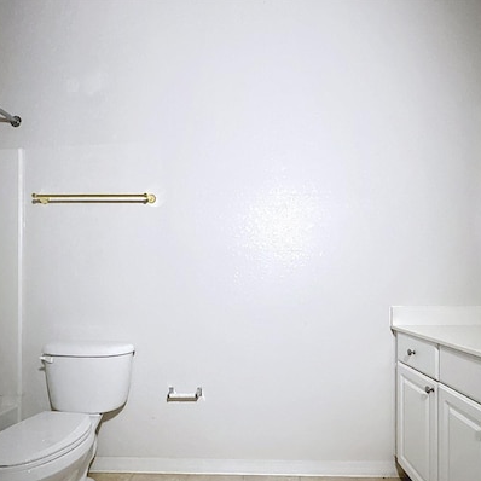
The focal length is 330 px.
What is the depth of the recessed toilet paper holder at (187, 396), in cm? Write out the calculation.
Opposite edges: (166, 394), (203, 394)
Actual size ≈ 18.5 cm
Size in pixels = 203 − 166 = 37 px
Depth = focal length × actual size / size in pixels = 330 × 18.5 / 37 = 165.0 cm
